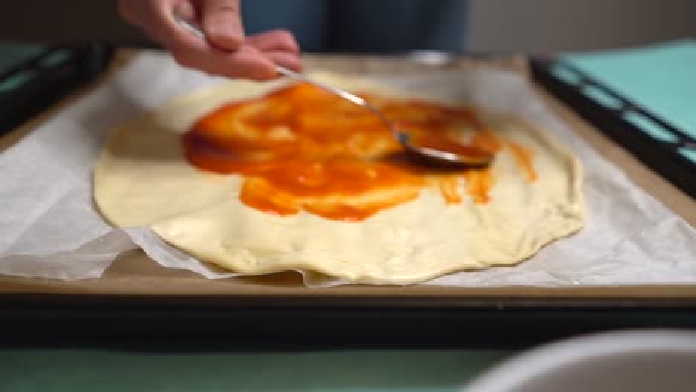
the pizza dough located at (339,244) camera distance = 21.1 inches
